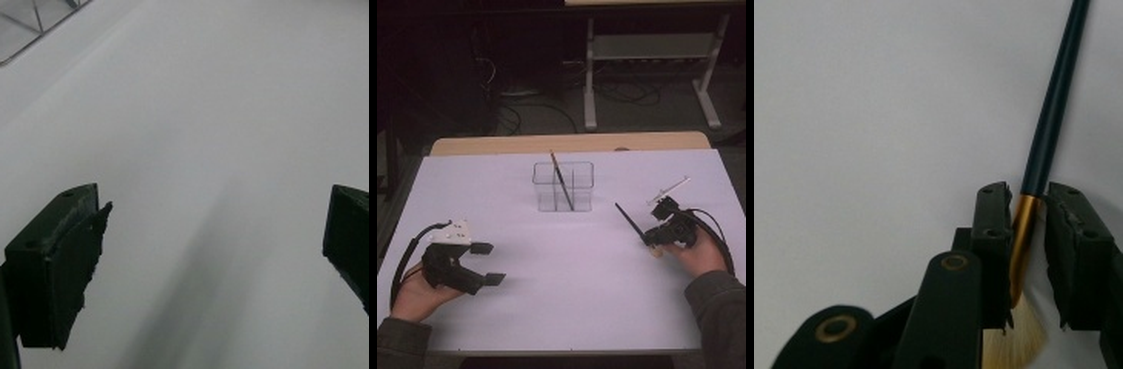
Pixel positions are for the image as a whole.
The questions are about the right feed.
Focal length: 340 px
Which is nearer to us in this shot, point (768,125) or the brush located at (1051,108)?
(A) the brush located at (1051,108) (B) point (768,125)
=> (A)
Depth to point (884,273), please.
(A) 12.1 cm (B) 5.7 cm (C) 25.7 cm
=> (A)
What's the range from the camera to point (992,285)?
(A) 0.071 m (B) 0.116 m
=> (A)
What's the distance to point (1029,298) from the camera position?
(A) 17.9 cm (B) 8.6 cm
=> (B)
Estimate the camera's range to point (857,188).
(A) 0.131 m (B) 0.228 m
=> (A)
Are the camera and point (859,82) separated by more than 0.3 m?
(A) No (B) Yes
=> (A)
